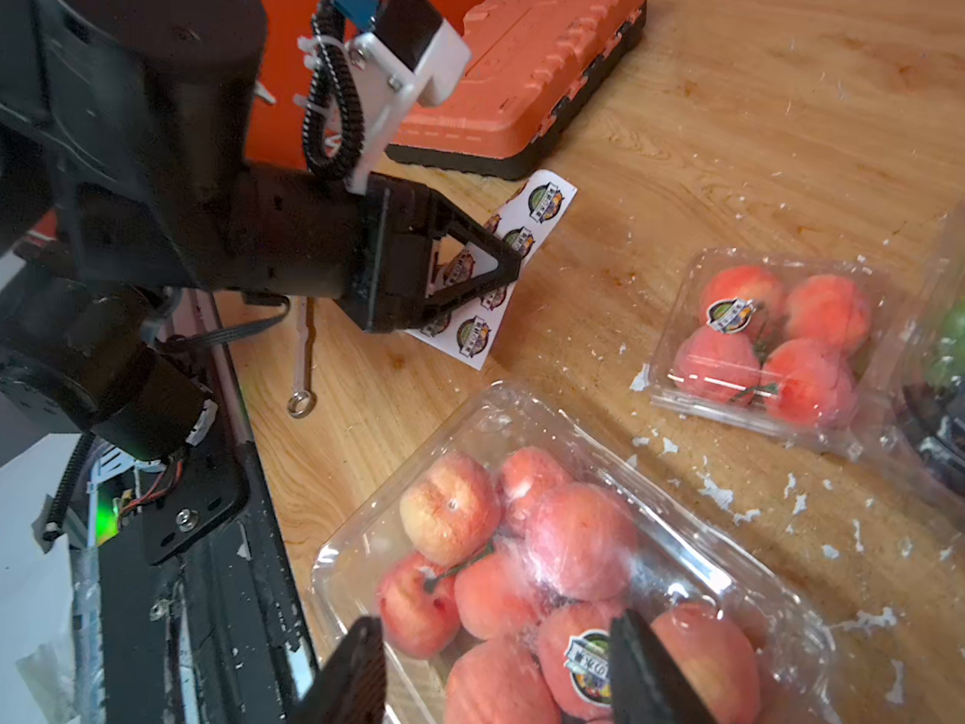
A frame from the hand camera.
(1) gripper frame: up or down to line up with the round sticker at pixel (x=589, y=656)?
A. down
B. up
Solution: A
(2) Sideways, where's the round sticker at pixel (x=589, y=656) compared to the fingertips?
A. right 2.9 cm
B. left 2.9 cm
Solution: A
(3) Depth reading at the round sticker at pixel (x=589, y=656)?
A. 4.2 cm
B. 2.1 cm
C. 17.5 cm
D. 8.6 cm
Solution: C
